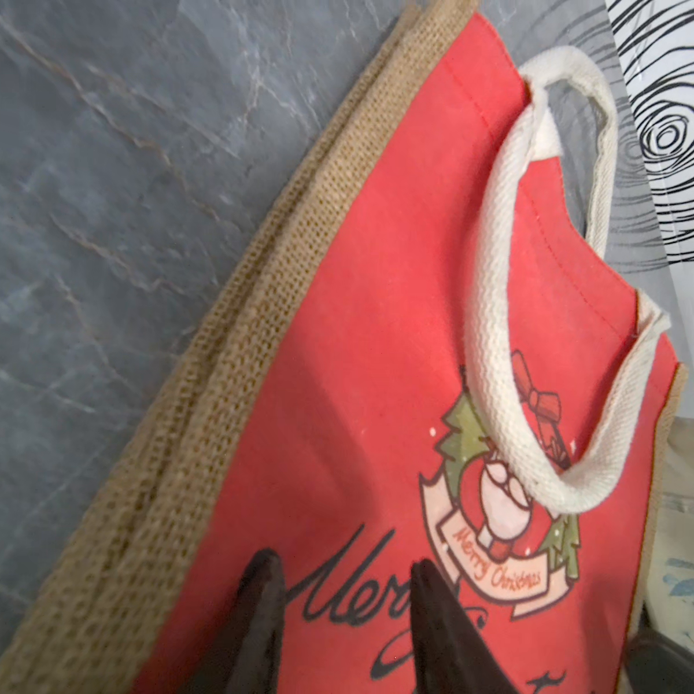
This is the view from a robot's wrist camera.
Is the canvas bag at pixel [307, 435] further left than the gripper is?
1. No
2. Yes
2. Yes
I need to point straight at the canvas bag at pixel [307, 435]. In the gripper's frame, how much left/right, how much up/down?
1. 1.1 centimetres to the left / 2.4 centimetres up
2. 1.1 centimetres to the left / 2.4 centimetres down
1. 1.1 centimetres to the left / 2.4 centimetres up
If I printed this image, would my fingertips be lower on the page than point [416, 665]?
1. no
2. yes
1. no
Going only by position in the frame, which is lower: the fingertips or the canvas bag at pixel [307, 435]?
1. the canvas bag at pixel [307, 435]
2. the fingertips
2. the fingertips
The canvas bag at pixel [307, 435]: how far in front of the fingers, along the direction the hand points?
1.9 centimetres
